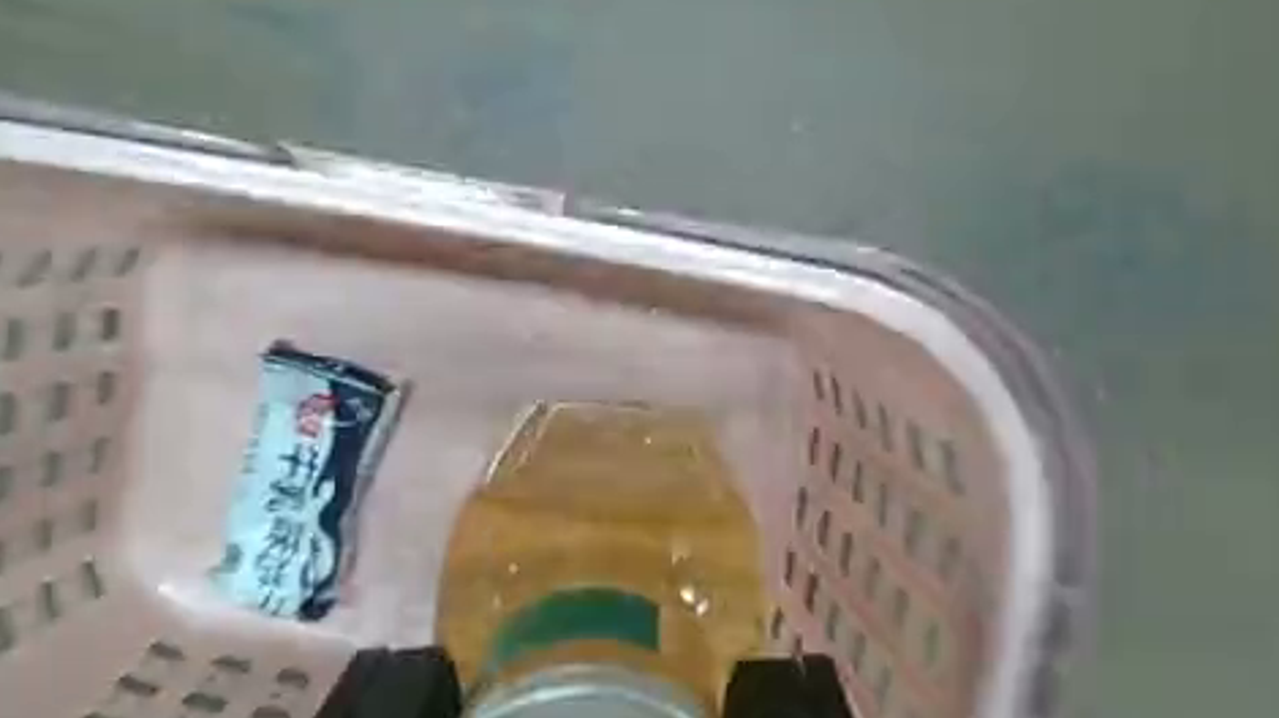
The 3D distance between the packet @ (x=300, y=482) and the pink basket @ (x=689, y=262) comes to 0.204 meters.
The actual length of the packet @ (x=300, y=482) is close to 0.091 meters.
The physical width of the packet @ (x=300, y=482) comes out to 0.042 meters.
